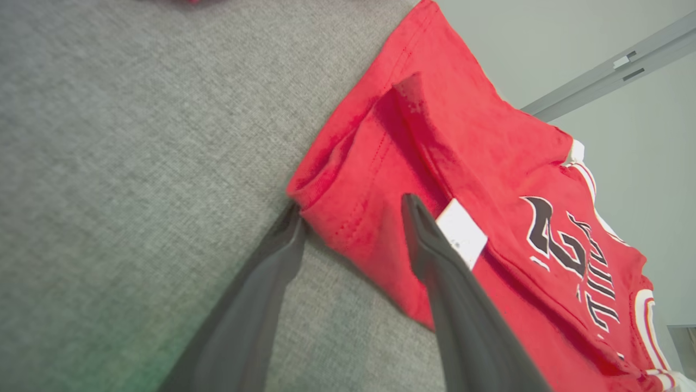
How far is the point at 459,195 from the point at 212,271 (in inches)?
4.31

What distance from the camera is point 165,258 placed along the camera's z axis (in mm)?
72

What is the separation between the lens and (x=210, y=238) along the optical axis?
0.080 metres

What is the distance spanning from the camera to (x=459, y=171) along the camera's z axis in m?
0.131

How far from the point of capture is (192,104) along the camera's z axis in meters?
0.089

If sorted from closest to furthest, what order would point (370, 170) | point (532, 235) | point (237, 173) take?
point (237, 173) < point (370, 170) < point (532, 235)

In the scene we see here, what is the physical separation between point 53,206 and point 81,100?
31 millimetres

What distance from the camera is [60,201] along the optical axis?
64mm

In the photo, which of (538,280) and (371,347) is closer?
(371,347)

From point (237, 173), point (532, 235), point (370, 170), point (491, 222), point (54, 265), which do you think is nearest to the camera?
point (54, 265)

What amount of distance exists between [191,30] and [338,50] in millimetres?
69

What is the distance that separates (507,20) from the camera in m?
0.499

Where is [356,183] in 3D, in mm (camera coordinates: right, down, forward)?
(3, -2, 108)

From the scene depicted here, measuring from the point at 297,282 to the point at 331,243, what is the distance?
0.058ft

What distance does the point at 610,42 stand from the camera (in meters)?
0.458

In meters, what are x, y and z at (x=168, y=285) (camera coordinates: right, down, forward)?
(-0.049, 0.027, 0.071)

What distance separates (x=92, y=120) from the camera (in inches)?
2.86

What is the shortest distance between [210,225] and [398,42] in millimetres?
156

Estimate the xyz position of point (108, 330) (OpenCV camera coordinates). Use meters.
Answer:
(-0.059, 0.035, 0.062)

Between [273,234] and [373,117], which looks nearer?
[273,234]

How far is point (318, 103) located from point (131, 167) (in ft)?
0.240

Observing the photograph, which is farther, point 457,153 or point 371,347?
point 457,153

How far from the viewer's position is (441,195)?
134 mm
